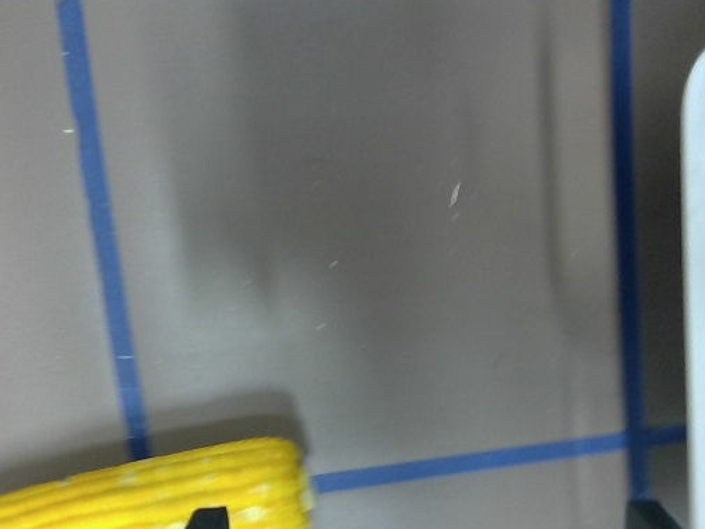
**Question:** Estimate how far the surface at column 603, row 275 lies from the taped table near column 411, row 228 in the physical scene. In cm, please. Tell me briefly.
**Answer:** About 10.1 centimeters apart.

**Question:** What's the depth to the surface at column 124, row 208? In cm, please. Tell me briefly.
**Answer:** 28.6 centimeters from the camera.

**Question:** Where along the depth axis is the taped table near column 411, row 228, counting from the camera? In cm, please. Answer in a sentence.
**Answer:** The depth is 30.4 centimeters.

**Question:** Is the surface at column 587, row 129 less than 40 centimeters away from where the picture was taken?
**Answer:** yes

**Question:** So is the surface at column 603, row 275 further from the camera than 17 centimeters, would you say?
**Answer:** yes

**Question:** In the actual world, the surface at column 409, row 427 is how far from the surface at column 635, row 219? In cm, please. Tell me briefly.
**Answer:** Straight line: 15.1 centimeters.

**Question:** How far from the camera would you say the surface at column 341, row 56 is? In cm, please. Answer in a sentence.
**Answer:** I'd say 28.7 centimeters.

